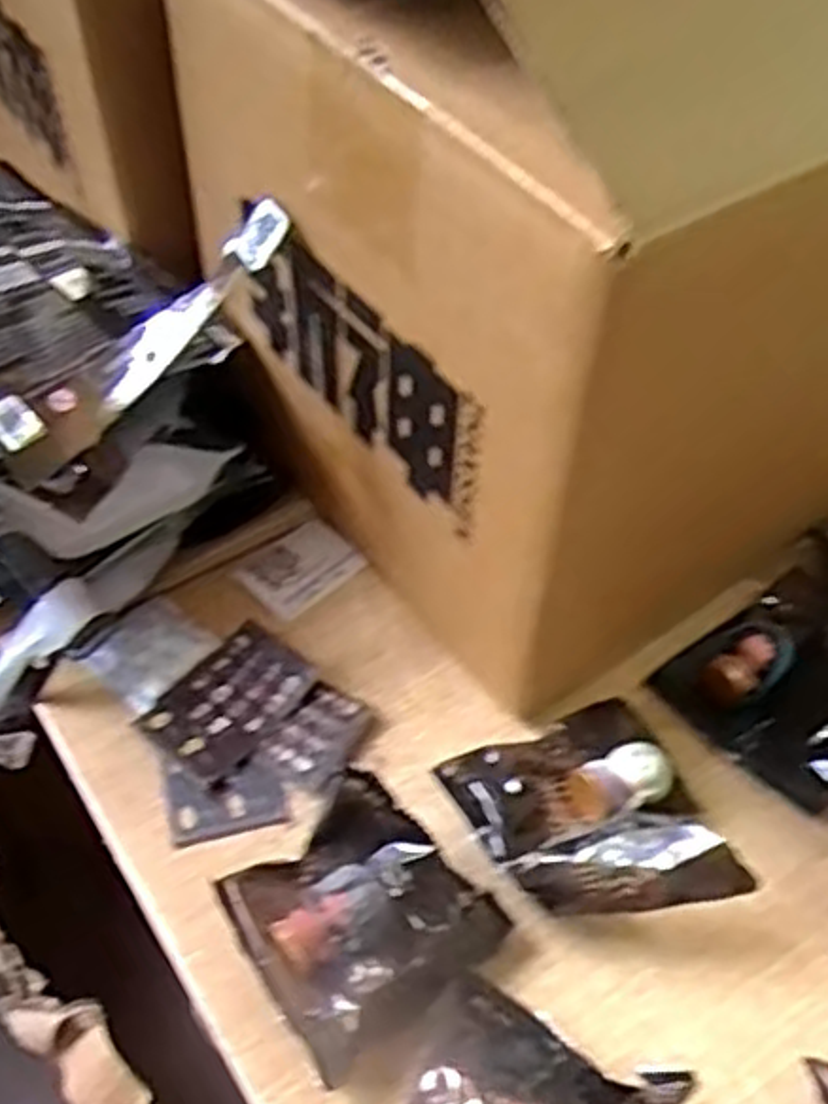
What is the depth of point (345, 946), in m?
0.361
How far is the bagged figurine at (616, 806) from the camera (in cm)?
39.4
